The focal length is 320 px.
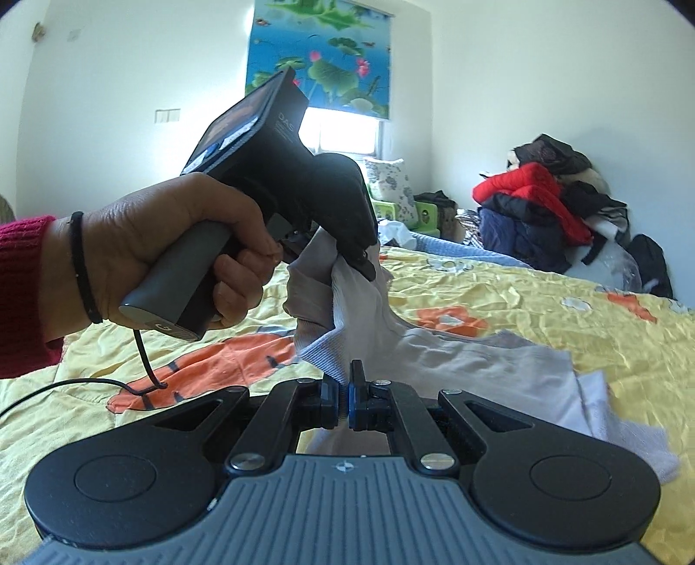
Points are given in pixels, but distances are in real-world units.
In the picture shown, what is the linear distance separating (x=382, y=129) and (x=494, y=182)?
1305 millimetres

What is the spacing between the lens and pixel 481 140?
2.243 metres

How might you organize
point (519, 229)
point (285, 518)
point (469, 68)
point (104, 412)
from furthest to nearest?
1. point (469, 68)
2. point (519, 229)
3. point (104, 412)
4. point (285, 518)

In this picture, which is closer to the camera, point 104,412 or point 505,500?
point 505,500

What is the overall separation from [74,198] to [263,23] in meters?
1.836

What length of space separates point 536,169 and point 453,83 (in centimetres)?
167.8

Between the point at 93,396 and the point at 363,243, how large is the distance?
0.277 m

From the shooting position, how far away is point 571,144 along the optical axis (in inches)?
62.41

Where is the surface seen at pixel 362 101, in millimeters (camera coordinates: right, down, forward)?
(160, -1546, 2324)

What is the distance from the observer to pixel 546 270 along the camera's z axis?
134.8 cm

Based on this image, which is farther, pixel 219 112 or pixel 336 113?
pixel 336 113

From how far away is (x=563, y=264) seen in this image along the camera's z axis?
1332mm

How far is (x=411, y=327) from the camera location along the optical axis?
0.365m

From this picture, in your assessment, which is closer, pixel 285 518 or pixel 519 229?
pixel 285 518

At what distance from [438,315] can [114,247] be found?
382 millimetres

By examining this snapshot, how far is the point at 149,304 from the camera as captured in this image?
0.407ft

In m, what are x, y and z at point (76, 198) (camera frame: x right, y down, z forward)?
(-1.773, -0.617, 1.539)

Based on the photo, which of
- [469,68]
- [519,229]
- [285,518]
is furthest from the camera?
[469,68]

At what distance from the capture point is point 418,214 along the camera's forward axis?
7.974ft

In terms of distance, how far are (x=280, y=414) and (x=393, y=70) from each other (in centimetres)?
304.6

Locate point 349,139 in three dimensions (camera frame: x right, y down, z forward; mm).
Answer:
(49, -1224, 2422)

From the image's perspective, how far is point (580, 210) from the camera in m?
1.271

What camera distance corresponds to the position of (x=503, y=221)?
1409 millimetres
